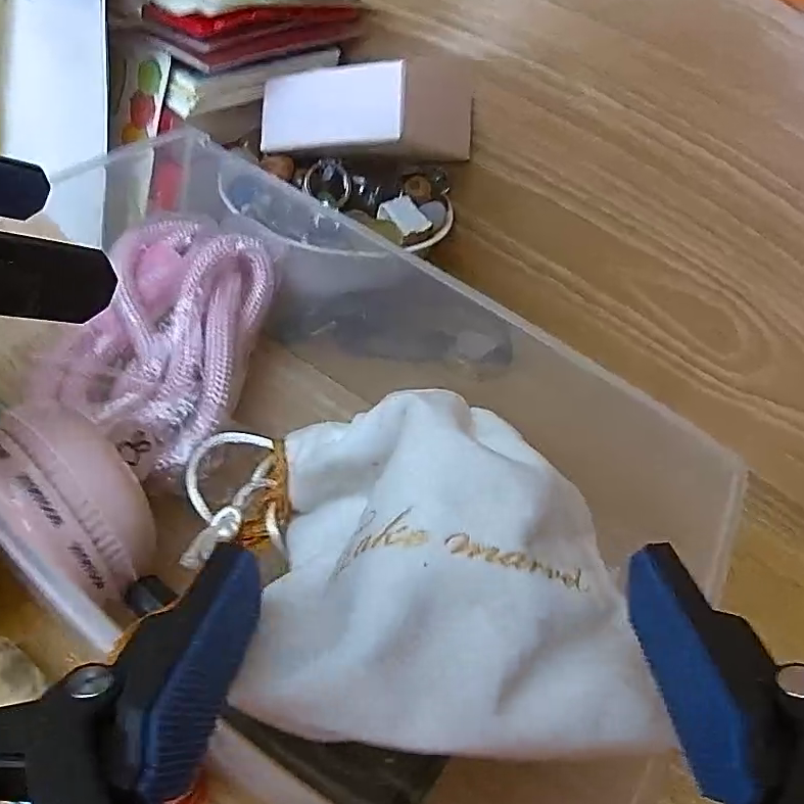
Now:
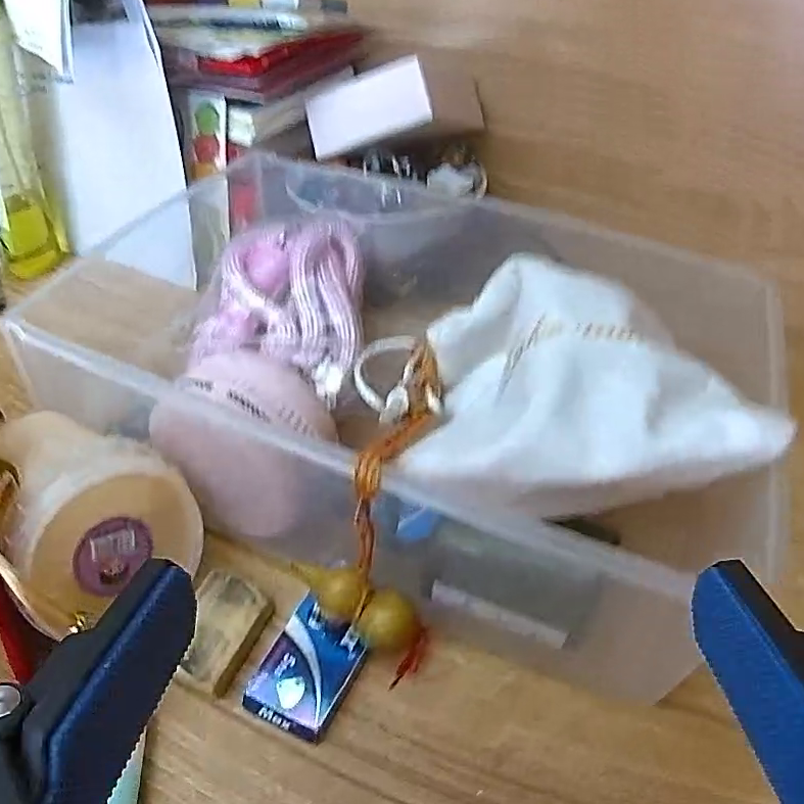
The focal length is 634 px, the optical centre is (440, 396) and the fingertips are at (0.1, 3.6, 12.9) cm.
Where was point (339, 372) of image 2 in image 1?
[188, 440]
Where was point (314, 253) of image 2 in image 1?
[213, 273]
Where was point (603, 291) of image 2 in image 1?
[505, 481]
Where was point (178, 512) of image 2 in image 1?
out of view
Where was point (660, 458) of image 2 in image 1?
[505, 740]
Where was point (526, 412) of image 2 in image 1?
[345, 640]
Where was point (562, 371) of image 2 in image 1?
[408, 598]
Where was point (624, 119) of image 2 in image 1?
[633, 194]
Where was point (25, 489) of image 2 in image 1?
out of view
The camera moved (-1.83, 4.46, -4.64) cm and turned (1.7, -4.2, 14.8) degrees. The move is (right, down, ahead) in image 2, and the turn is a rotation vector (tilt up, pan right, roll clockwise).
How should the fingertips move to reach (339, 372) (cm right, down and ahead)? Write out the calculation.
In image 1: (188, 440)
Lens distortion: small
With the camera's turn undone = (188, 440) rotated by (-1.7, 4.2, -14.8) degrees = (260, 513)
Parallax in y = 513 - 372 = 141 px
Pixels from centre = 513 - 396 = 117 px
Depth = (focal length × move down - pixels from centre × move ahead) / parallax = (634 × 4.46 - 117 × (-4.64)) / 141 = (2827.64 - (-542.88)) / 141 = 3370.52 / 141 = 23.9 cm
Right of the camera = (x - centre x) × depth / focal length = (339 - 440) × 23.9 / 634 = -3.8 cm
Down from the camera = (y - centre y) × depth / focal length = (372 - 396) × 23.9 / 634 = -0.9 cm
From the fingertips = (right, down, depth) - fingertips = (-3.8, -0.9, 23.9) - (0.1, 3.6, 12.9) = (-3.9, -4.5, 11.0) cm
Would the fingertips close on that exact spot? no
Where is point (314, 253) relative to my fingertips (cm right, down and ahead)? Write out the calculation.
In image 1: (213, 273)
Lens distortion: small
With the camera's turn undone = (213, 273) rotated by (-1.7, 4.2, -14.8) degrees = (244, 349)
Parallax in y = 349 - 253 = 96 px
Pixels from centre = 349 - 396 = -47 px
Depth = (focal length × move down - pixels from centre × move ahead) / parallax = (634 × 4.46 - (-47) × (-4.64)) / 96 = (2827.64 - 218.08) / 96 = 2609.56 / 96 = 27.2 cm
Right of the camera ≈ -5.6 cm
Down from the camera ≈ -6.3 cm
From the fingertips = (right, down, depth) - fingertips = (-5.6, -6.3, 27.2) - (0.1, 3.6, 12.9) = (-5.7, -9.9, 14.3) cm
Would the fingertips close on that exact spot? no
